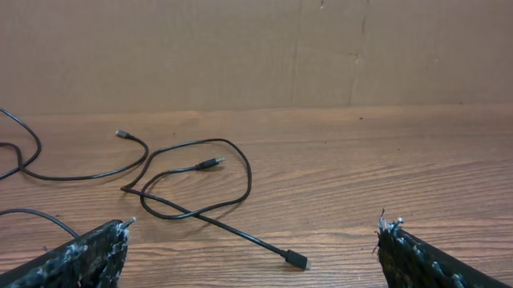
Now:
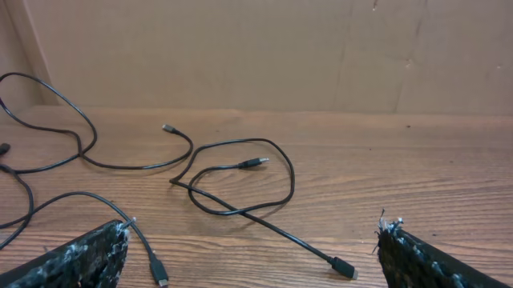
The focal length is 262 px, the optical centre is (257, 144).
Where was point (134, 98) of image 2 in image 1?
[83, 104]
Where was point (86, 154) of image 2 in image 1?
[27, 168]
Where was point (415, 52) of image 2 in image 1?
[363, 47]
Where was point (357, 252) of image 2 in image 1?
[310, 243]
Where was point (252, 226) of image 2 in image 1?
[208, 227]
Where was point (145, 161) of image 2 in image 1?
[96, 170]
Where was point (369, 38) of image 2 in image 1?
[320, 35]
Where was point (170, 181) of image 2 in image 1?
[121, 189]
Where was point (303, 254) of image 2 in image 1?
[259, 250]
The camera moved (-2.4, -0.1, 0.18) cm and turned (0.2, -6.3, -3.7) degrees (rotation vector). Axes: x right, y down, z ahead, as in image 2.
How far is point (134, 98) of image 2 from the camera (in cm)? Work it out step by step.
Same point in image 1: (83, 104)
Lens distortion: small
Without the rotation = (83, 104) rotated by (-0.2, 6.3, 3.7) degrees = (125, 98)
Shift in x = 125 - 134 = -9 px, too small to triangulate
Depth ≈ 62.2 cm
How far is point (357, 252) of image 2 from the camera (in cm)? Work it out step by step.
Same point in image 1: (310, 243)
Lens distortion: small
Without the rotation = (310, 243) rotated by (-0.2, 6.3, 3.7) degrees = (334, 251)
Shift in x = 334 - 357 = -23 px
Pixels from centre = 334 - 257 = 77 px
Depth = (focal length × move right - pixels from centre × move ahead) / shift = (262 × (-2.4) - 77 × 0.18) / (-23) = (-628.8 - 13.86) / (-23) = -642.66 / (-23) = 27.9 cm
